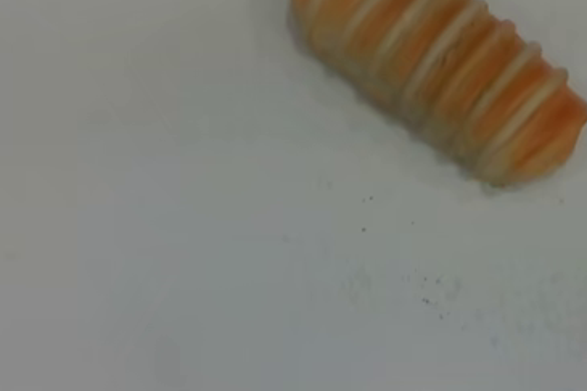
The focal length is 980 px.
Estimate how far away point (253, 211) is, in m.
0.432
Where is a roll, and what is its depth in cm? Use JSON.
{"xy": [438, 55], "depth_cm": 41.2}
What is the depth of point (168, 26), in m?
0.447
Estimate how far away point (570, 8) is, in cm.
47.0
